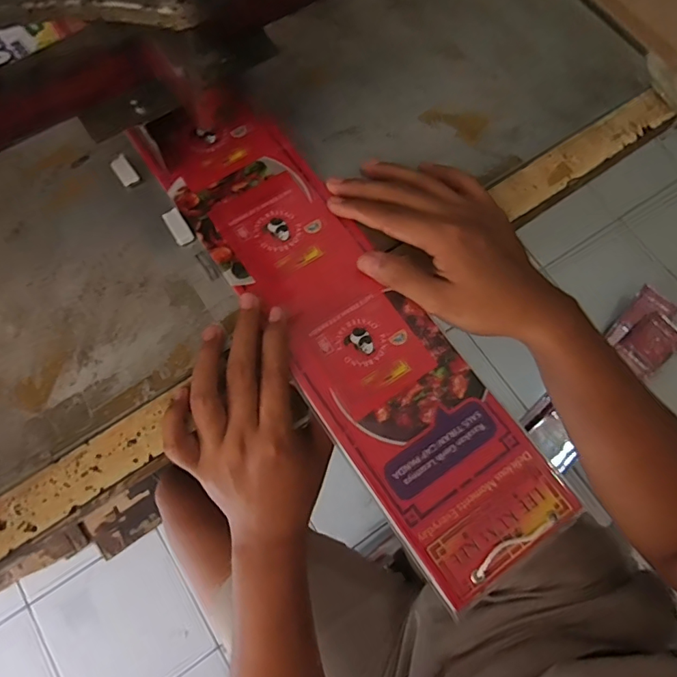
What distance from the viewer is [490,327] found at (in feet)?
1.138

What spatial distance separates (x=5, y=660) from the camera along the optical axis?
1.043 meters

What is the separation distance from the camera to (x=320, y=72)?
17.23 inches

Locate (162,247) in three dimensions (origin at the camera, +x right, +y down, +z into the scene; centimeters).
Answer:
(-13.0, -6.7, 36.3)

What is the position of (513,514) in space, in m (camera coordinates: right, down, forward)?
(0.110, 0.111, 0.310)

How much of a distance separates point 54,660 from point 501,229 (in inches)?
49.71

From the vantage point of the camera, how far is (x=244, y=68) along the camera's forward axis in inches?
15.19

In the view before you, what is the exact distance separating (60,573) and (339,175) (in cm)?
115.0

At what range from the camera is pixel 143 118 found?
360 millimetres

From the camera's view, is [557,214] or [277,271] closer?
[277,271]

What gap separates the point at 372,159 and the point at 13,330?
0.290m

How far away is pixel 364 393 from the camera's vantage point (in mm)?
333

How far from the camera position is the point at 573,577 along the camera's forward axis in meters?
0.455

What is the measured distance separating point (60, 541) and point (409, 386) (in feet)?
3.671

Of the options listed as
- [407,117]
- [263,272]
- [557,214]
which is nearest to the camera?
[263,272]

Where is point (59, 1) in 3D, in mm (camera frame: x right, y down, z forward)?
(-148, -178, 260)

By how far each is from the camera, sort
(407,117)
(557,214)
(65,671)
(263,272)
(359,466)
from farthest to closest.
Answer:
(557,214) > (65,671) > (407,117) > (263,272) > (359,466)

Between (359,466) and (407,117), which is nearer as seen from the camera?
(359,466)

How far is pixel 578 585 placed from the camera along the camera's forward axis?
0.449 m

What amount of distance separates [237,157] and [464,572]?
340 millimetres

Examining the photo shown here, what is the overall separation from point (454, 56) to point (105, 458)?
1.428ft

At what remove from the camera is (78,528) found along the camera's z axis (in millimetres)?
1114
